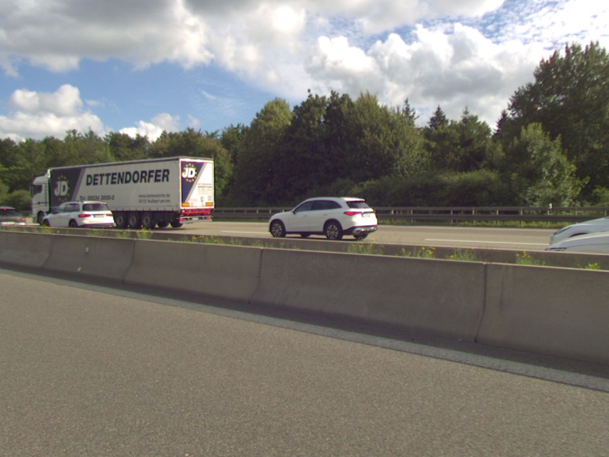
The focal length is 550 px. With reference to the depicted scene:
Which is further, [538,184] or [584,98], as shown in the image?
[584,98]

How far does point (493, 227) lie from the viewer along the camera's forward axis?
2910 centimetres

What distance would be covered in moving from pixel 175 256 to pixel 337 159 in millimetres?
37529

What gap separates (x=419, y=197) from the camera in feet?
126

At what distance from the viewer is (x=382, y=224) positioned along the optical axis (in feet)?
65.4

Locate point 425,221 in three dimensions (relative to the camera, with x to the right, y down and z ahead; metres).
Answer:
(7.14, -0.38, 32.34)

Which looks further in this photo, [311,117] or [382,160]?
[311,117]

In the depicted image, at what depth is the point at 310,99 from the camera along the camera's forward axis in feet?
163

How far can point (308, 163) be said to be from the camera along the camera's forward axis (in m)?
47.3

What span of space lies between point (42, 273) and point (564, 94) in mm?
41747

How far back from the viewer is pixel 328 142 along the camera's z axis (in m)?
48.4

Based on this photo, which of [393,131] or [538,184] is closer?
[538,184]

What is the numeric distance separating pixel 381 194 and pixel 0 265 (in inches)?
1187

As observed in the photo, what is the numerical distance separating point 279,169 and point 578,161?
78.7ft

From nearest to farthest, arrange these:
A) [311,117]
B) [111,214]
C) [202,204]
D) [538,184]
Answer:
[111,214], [202,204], [538,184], [311,117]

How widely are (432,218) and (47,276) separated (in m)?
23.6

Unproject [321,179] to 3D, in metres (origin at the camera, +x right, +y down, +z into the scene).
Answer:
(1.38, -3.95, 45.52)

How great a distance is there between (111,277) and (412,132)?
38.9 meters

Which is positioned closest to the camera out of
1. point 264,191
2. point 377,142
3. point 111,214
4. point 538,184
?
point 111,214

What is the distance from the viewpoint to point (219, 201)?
31.4m

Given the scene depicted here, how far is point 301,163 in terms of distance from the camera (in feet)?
156

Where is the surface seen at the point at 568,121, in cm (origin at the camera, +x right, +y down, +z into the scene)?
(1930, -756, 3953)

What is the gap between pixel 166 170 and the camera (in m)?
30.8
